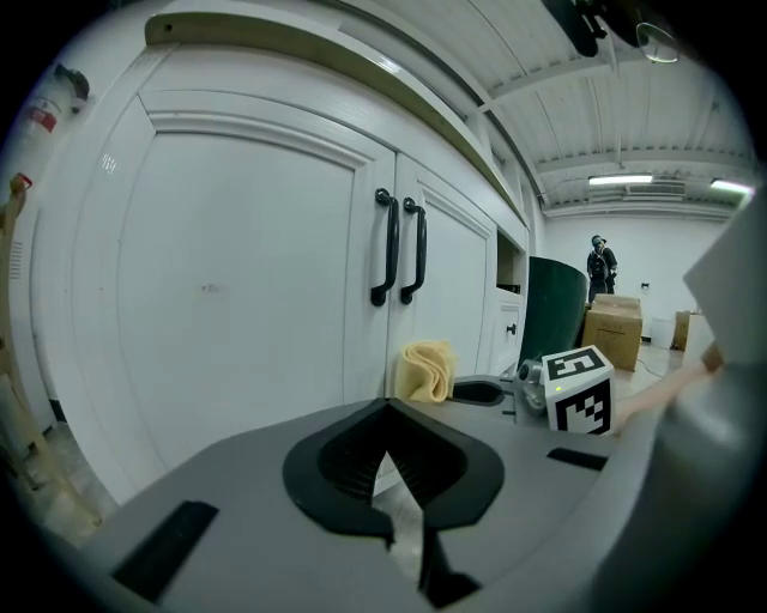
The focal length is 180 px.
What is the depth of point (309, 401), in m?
0.15
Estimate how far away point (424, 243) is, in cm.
18.4
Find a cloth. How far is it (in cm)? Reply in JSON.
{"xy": [426, 370], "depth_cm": 16.4}
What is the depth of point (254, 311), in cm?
12.1
